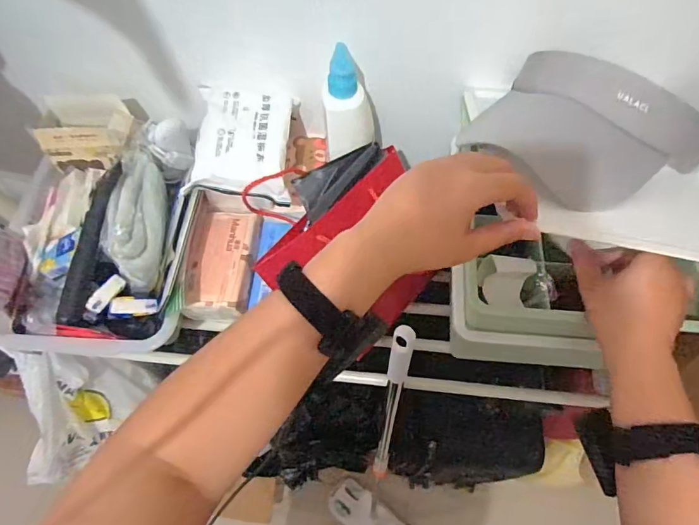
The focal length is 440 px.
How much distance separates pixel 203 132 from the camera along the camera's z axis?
1.896 ft

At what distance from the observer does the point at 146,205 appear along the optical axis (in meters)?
0.558

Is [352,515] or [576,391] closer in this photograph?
[576,391]

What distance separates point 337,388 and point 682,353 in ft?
1.646

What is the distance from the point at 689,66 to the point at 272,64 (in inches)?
19.33

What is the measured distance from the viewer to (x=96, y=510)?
0.232 meters

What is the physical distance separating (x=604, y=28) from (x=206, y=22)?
1.555ft

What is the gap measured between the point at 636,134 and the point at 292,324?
355 mm

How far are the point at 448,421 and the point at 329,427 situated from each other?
21.5 cm

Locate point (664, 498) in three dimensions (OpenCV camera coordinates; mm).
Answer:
(225, 168, 316)

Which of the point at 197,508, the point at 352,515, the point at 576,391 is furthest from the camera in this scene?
the point at 352,515

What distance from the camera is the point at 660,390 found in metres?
0.361

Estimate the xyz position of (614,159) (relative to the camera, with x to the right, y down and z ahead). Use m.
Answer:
(0.235, -0.091, 0.392)

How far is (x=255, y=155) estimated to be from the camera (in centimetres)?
55.6

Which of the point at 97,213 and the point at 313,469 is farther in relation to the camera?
the point at 313,469

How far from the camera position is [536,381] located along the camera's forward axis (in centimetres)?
59.8

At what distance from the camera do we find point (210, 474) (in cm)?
28.6

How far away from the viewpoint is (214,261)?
0.577 metres

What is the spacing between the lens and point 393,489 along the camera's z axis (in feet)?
4.382

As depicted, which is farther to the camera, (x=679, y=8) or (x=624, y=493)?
(x=679, y=8)

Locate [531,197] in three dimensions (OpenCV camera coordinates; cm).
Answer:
(13.8, -4.9, 33.5)

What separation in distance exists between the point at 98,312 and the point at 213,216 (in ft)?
0.612

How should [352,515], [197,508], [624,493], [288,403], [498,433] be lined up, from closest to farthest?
1. [197,508]
2. [288,403]
3. [624,493]
4. [498,433]
5. [352,515]
